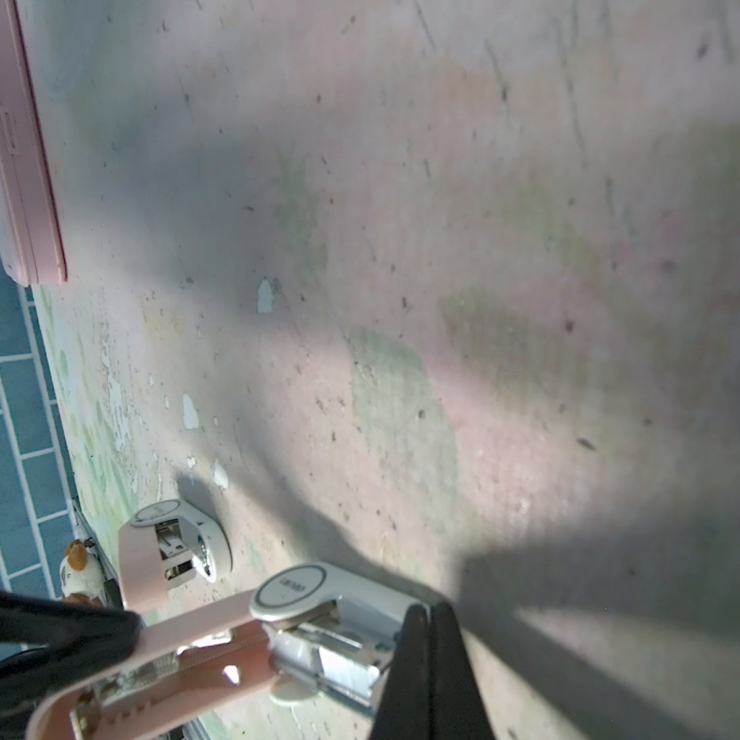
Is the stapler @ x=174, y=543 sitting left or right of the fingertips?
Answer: My answer: left.
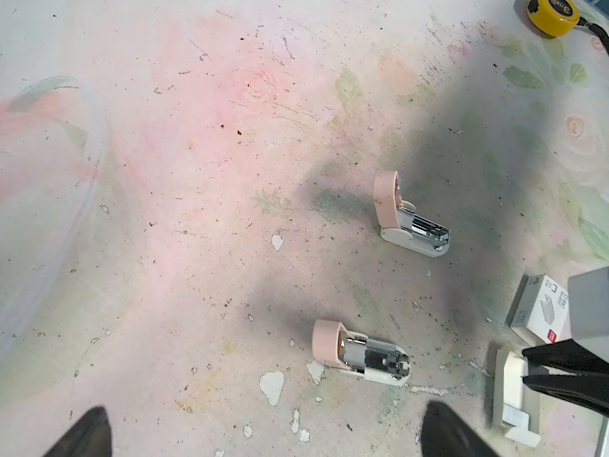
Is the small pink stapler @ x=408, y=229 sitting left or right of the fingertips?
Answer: My answer: right.
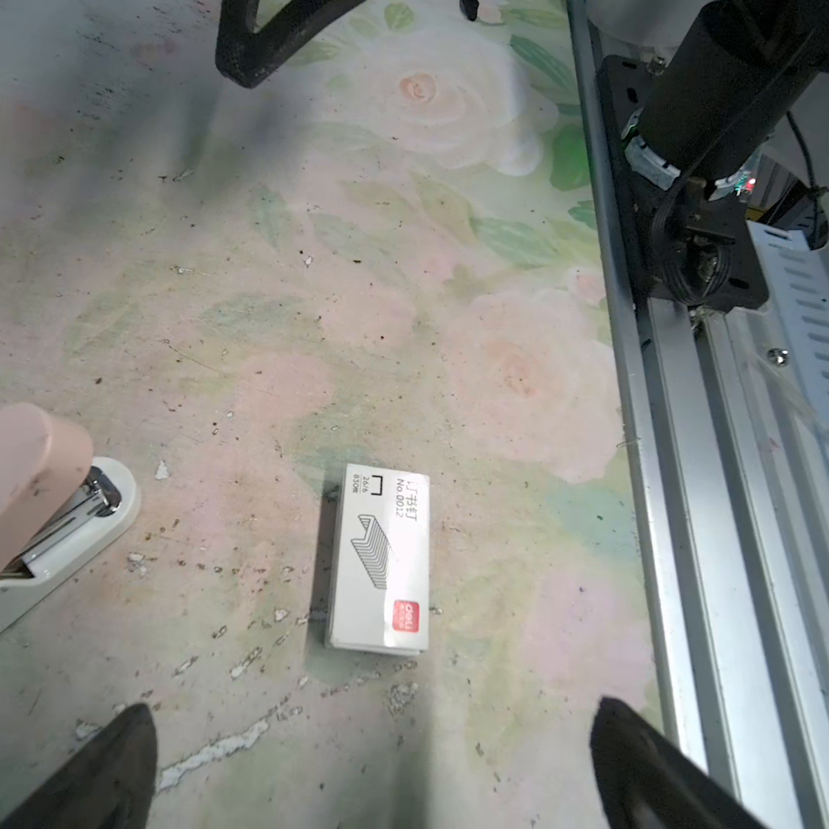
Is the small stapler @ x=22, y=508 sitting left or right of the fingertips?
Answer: My answer: left.
